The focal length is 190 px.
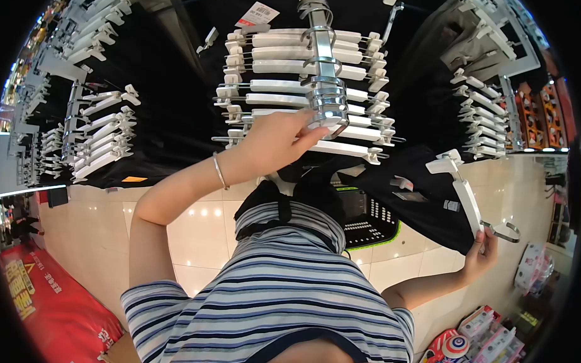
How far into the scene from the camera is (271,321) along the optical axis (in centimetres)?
16.2

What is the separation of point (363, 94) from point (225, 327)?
38.4 cm

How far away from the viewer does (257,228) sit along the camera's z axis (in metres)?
0.450

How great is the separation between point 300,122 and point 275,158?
5.3cm

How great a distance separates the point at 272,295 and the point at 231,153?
6.88 inches

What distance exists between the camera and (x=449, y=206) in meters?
0.282

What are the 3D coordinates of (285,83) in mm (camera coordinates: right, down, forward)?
(-7, -154, 277)

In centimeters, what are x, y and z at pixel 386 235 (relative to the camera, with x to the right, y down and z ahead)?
(61.4, 34.3, 109.1)

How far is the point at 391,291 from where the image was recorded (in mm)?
364

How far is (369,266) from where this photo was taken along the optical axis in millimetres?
1511

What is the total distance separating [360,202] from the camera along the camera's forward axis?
4.793ft

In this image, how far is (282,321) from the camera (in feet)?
0.543

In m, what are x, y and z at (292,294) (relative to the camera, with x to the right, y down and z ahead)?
(0.003, 0.130, 0.196)

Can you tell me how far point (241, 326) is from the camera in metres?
0.152

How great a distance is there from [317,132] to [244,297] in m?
0.222

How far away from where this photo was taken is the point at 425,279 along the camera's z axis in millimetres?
336

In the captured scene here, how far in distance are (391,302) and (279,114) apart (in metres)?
0.447
